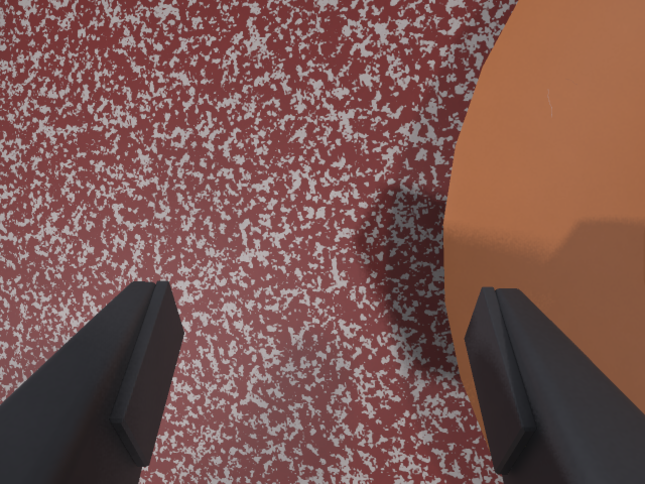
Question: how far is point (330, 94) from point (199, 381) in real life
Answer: about 10.4 cm

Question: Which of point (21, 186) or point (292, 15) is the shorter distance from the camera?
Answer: point (292, 15)

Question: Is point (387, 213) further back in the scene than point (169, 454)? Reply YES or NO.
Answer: NO

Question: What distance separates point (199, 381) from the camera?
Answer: about 16.9 cm

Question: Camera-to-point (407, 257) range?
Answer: about 14.7 cm

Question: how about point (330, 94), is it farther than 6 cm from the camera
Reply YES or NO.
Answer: YES

